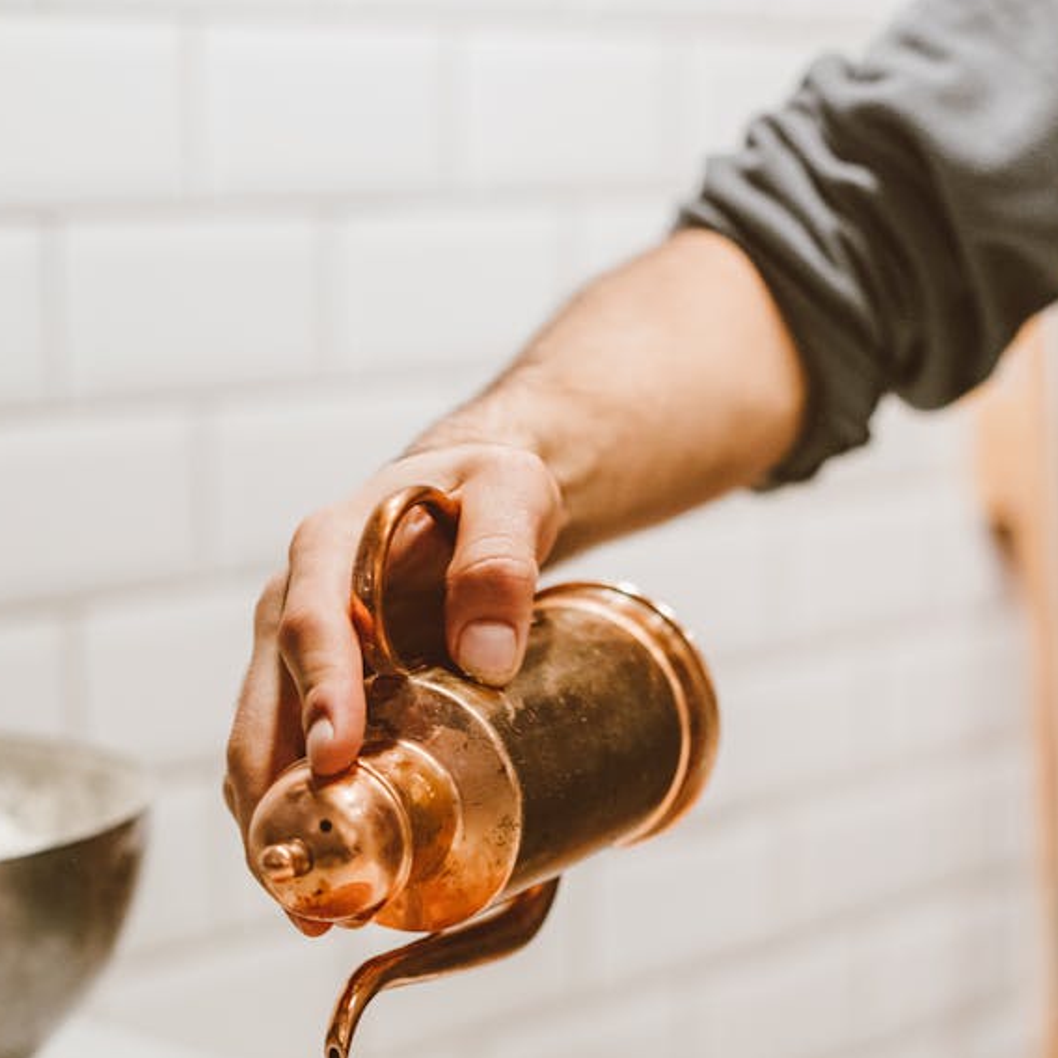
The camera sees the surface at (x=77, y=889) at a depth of 1.23 meters.
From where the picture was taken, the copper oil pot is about 1.00 meters away.
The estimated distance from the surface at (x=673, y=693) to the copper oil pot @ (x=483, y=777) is 0.11 meters.
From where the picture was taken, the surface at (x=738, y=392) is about 1.26 meters away.
